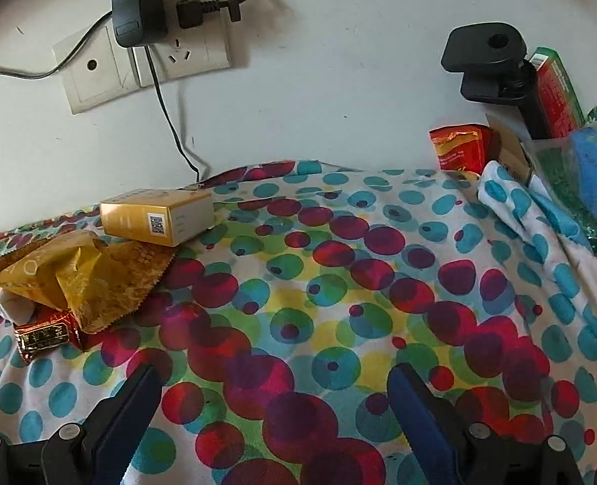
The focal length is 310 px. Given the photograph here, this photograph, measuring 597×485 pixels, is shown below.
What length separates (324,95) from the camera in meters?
0.27

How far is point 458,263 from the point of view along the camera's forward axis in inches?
7.50

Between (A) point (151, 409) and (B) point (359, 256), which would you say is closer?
(A) point (151, 409)

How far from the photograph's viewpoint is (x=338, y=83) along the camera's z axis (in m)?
0.26

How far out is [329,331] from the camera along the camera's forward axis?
16.0 cm

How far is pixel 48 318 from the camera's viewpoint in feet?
0.49

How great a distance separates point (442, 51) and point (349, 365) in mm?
288

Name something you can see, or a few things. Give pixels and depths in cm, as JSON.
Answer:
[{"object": "dotted tablecloth", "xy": [326, 292], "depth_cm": 18.1}]

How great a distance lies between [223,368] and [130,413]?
0.247 feet

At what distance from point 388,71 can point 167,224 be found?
23.5cm

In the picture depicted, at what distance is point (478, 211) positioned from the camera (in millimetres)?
238

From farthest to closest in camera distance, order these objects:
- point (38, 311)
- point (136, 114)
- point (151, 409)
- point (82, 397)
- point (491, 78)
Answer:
point (136, 114), point (491, 78), point (38, 311), point (82, 397), point (151, 409)

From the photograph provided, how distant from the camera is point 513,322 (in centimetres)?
13.2

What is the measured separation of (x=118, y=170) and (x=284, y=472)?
1.044 ft

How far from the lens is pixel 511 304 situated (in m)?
0.14

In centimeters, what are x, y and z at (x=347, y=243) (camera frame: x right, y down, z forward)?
(3.5, 0.0, 21.7)

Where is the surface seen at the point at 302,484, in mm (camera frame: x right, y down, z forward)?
(4, 97, 98)

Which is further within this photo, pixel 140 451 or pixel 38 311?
pixel 38 311
